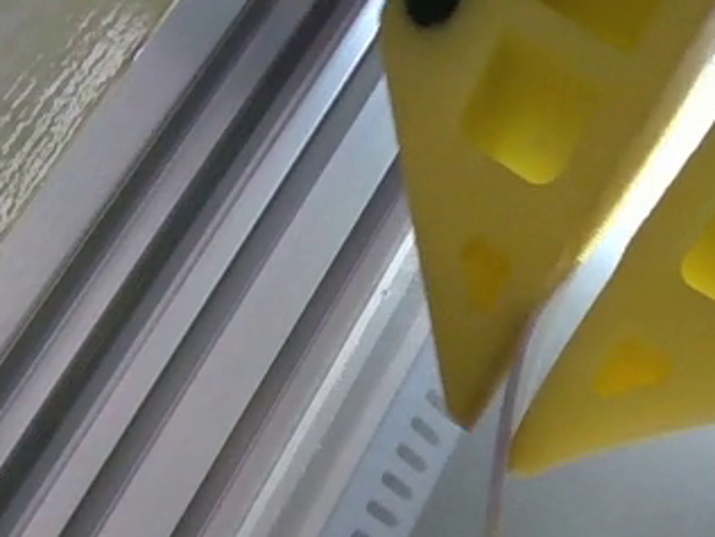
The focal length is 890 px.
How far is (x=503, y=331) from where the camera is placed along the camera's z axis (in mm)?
81

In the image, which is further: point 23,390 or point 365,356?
point 365,356

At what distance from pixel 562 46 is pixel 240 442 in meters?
0.205

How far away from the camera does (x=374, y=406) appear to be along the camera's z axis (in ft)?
0.967

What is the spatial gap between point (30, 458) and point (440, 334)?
169mm

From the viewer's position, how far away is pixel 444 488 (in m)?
0.323

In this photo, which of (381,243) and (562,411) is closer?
(562,411)

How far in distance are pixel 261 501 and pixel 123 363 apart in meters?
0.063

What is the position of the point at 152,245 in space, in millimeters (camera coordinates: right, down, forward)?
(-52, -5, 239)

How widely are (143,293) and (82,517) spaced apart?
0.060 m

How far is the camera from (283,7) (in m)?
0.261

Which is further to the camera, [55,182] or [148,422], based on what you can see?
[148,422]

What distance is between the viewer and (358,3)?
0.903 ft

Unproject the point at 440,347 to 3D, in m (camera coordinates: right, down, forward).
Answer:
(0.008, 0.008, 0.083)

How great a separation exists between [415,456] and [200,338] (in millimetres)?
99

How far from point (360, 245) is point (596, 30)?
0.206 metres

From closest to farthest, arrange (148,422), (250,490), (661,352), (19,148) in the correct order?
(661,352)
(19,148)
(148,422)
(250,490)

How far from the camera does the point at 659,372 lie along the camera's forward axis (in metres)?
0.076

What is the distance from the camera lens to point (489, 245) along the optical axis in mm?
81

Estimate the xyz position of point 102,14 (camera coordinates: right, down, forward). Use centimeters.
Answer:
(-5.8, -5.8, 22.3)

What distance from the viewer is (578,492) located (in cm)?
38.4

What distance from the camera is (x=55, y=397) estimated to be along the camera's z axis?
0.742ft

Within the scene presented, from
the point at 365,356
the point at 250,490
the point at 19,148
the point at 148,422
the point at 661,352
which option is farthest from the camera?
the point at 365,356
